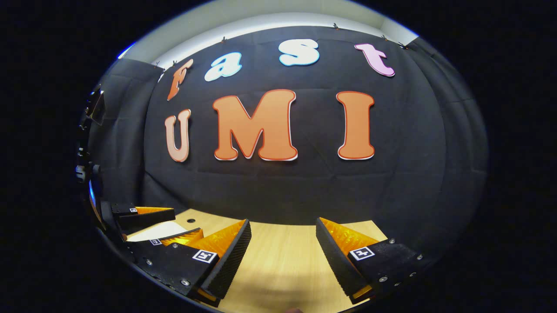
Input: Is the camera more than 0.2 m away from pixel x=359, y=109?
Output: Yep
